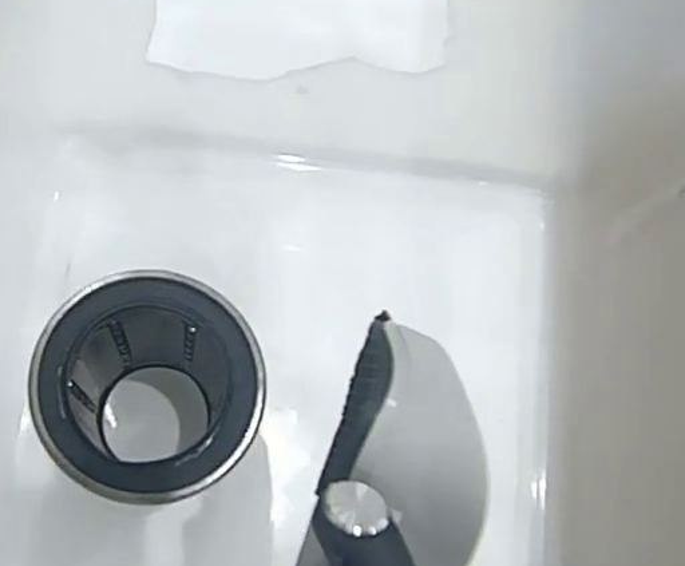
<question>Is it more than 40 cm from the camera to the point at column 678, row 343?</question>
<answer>Nope</answer>
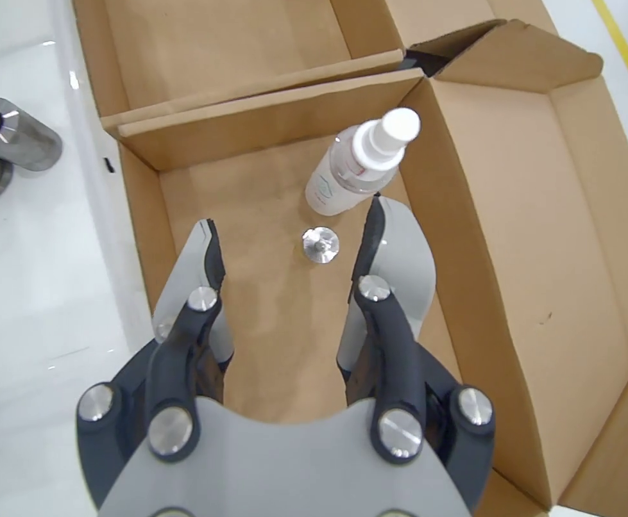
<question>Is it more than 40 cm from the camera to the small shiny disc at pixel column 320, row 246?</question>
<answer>Nope</answer>
